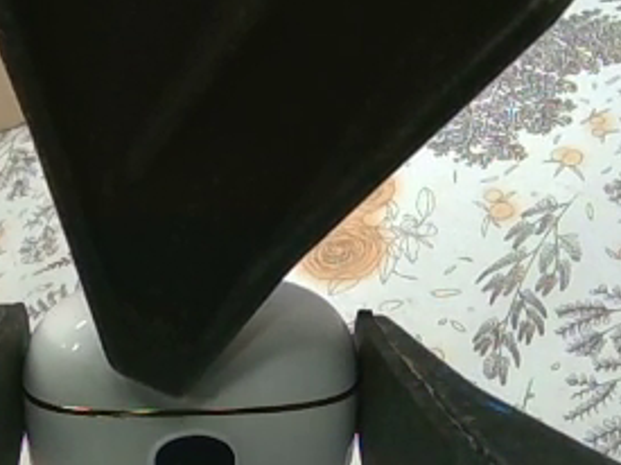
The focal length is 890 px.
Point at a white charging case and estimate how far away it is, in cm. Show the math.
Location: (242, 454)
Edge pixels: (27, 424), (356, 406)
Apparent span = sqrt((356 - 27)^2 + (424 - 406)^2) = 329 px
Real span ≈ 5.0 cm
Distance from the camera = focal length * real span / apparent span = 890 * 5.0 / 329 = 13.5 cm
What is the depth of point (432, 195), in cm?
43.9
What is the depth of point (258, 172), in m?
0.10
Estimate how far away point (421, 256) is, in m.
0.41
